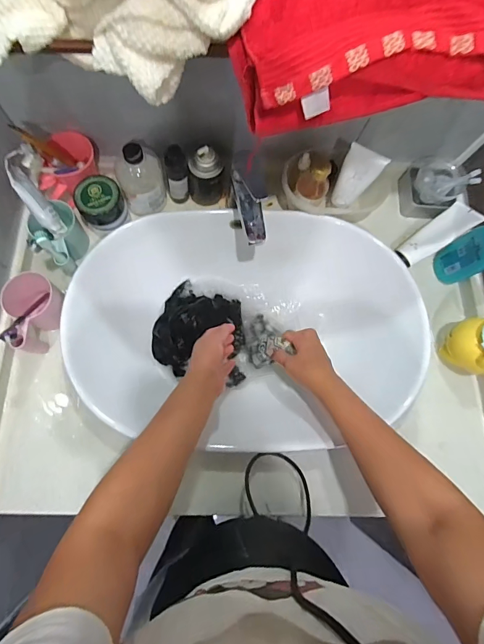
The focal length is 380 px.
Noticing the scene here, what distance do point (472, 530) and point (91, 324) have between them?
542 mm

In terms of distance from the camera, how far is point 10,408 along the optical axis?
0.618 metres

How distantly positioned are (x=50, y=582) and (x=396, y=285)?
0.586m

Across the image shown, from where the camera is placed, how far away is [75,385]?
587 mm

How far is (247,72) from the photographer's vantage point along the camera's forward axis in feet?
1.163

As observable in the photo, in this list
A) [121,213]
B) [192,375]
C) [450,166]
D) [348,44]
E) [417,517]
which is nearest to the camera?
[348,44]

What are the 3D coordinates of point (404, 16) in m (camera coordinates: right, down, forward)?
(0.155, -0.297, 0.343)

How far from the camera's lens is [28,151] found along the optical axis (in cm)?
51.4

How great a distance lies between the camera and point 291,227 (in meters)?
0.710

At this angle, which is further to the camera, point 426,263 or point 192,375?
point 426,263

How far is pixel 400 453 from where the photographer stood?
1.508 ft

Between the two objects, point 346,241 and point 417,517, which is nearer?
point 417,517

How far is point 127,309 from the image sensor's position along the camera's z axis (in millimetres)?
674

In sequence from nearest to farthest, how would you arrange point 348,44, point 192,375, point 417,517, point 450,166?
point 348,44, point 417,517, point 192,375, point 450,166

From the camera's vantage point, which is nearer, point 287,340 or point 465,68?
point 465,68

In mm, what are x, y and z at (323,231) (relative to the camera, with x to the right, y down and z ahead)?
(143, -171, 688)

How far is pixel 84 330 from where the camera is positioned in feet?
2.018

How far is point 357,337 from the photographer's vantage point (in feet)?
2.328

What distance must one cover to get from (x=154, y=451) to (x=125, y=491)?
0.047 meters

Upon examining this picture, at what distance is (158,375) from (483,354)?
50.9 centimetres

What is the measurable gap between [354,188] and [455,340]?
11.39 inches

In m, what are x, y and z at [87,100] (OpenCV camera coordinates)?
(-0.254, -0.366, 0.565)

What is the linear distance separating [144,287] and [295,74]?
45.0cm
